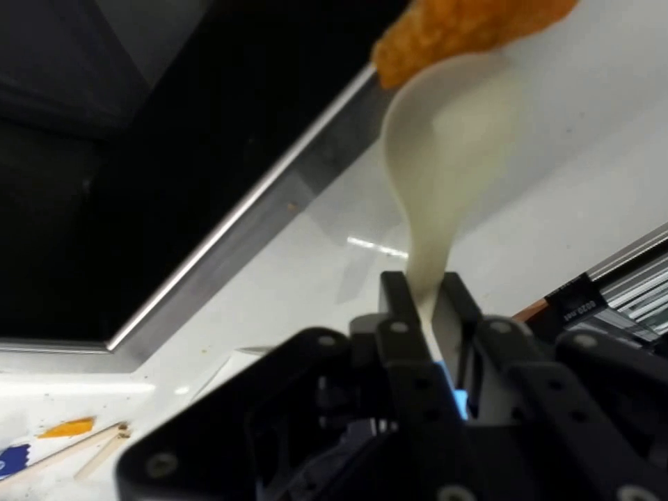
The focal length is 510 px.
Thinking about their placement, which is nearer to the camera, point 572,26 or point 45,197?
point 572,26

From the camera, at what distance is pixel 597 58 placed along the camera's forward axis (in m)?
0.139

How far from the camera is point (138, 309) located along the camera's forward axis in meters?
0.165

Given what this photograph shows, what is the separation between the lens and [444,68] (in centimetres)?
12.4

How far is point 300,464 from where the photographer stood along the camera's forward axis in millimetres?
112

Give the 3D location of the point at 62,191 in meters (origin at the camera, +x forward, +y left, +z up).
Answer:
(0.201, 0.108, 0.023)

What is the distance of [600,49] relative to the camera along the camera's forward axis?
13.7cm

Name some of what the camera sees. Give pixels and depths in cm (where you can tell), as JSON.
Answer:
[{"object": "spoon", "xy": [433, 188], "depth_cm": 14.6}, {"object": "orange chip", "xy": [467, 37]}, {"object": "bin", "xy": [210, 267], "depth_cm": 15.7}, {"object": "counter", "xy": [266, 300], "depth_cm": 18.7}]

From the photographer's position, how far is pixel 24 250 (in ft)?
0.568

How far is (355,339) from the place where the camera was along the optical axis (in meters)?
0.131

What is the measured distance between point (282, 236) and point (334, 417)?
59mm

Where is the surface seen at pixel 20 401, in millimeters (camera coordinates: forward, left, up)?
(188, 117, -56)

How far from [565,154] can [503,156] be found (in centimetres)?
3.9

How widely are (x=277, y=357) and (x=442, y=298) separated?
0.209 ft

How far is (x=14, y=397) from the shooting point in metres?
0.184

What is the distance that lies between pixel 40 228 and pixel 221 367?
0.091 m

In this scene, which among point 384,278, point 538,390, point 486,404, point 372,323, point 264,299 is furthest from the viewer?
point 264,299

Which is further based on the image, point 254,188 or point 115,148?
point 115,148
